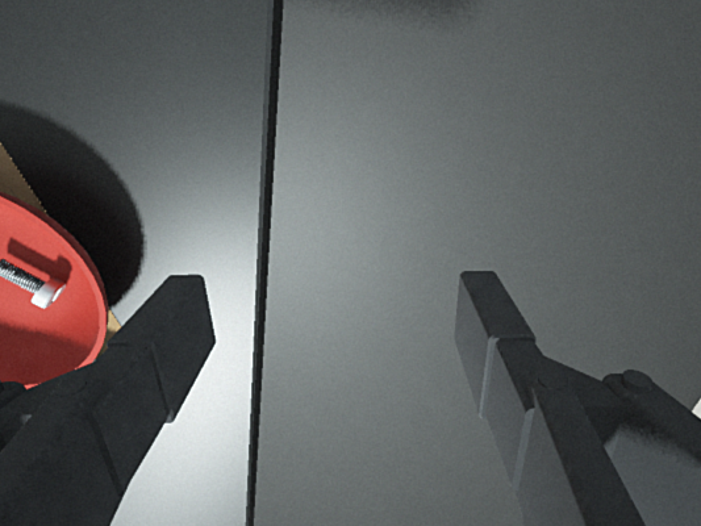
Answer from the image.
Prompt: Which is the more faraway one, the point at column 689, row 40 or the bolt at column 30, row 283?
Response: The point at column 689, row 40.

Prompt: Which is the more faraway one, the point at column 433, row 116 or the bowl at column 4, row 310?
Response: The point at column 433, row 116.

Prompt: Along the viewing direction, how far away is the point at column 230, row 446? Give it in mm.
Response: 291 mm.

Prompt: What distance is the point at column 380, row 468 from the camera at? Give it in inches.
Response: 56.8 in.

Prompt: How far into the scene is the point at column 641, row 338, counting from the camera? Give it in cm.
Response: 117.3 cm.

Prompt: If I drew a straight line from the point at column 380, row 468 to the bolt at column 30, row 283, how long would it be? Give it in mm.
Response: 1436 mm.

